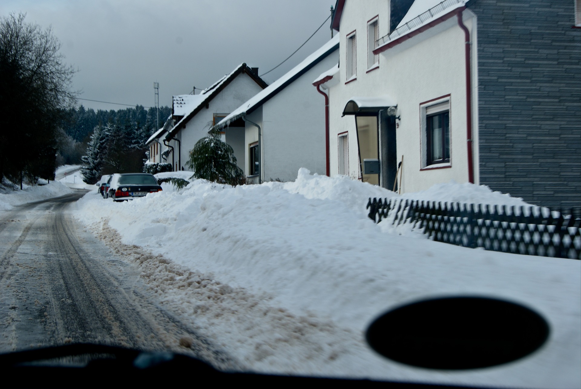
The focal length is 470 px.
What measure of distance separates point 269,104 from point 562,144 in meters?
14.7

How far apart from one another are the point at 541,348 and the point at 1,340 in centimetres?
389

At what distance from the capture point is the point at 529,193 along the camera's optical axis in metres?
10.3

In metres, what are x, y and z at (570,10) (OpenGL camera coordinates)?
(6.36, 4.19, -10.67)

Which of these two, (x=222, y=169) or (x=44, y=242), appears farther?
(x=222, y=169)

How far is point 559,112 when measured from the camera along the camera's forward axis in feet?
34.3

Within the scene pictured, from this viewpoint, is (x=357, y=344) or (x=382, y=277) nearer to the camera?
(x=357, y=344)

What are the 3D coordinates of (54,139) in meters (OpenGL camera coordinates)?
(-17.78, 4.16, -35.34)

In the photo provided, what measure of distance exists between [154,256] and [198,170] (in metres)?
16.0

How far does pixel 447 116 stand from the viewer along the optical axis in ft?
37.3

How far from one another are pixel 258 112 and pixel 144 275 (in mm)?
18154

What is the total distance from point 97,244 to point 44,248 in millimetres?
1022

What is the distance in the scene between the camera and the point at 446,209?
6.92 m

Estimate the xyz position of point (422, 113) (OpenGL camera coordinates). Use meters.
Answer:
(3.38, 2.07, -12.05)

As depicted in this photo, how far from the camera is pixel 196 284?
5.59 metres

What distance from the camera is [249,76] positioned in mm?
37156

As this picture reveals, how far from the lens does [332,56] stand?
2347 cm

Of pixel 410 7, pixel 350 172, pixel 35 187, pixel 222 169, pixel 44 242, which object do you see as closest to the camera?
pixel 44 242

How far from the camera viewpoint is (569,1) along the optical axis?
10.7 metres

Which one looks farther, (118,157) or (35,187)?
(118,157)

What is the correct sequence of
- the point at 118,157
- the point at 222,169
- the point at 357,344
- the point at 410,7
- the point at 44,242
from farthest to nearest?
the point at 118,157 → the point at 222,169 → the point at 410,7 → the point at 44,242 → the point at 357,344

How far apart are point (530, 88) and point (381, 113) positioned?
4.36 m

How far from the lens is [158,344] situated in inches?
144
